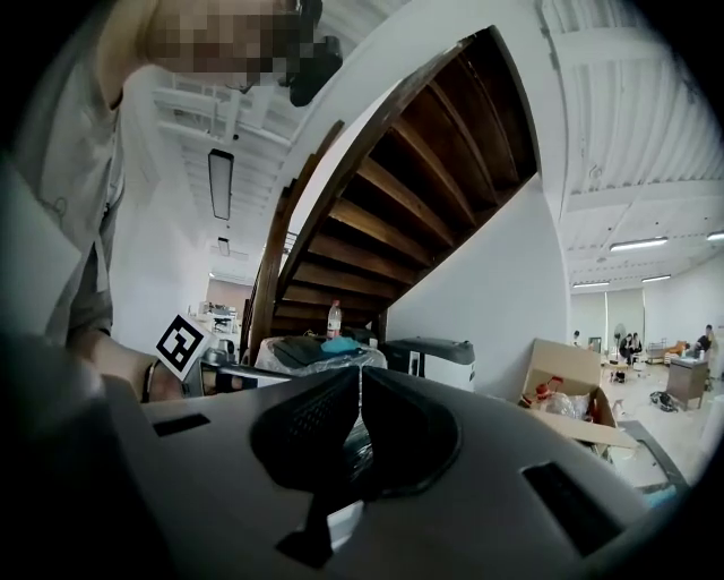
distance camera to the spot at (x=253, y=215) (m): 2.36
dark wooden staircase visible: Yes
